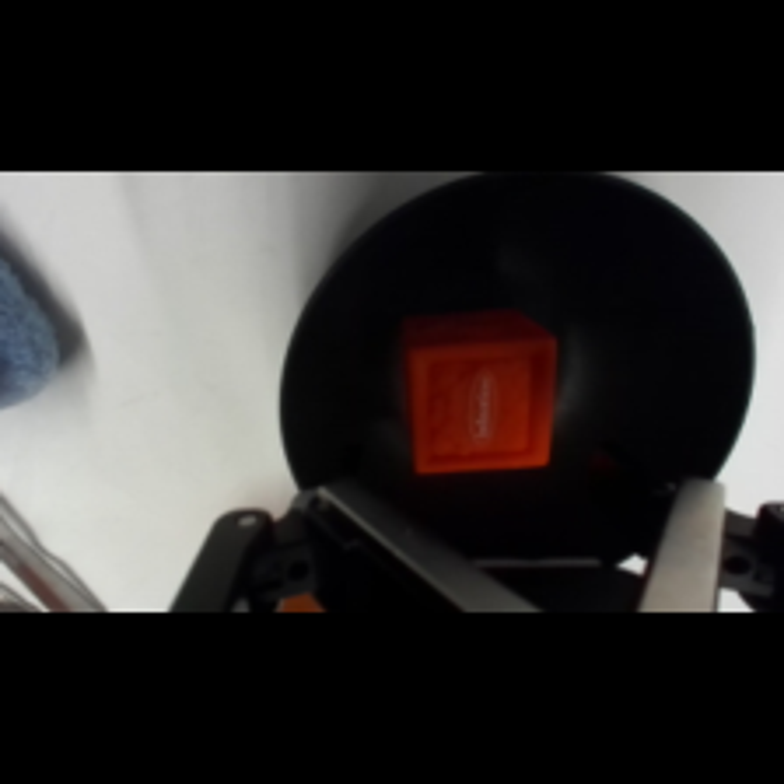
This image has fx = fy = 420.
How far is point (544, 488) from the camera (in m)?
0.213
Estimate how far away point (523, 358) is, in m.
0.161
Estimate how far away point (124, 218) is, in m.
0.180
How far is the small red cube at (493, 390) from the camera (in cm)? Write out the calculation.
Real span ~ 5.9 cm
Edges: (406, 396), (556, 387)
Span in pixels = sqrt((556 - 406)**2 + (396 - 387)**2) = 150 px
Depth = focal length * real span / span in pixels = 420 * 5.9 / 150 = 16.5 cm
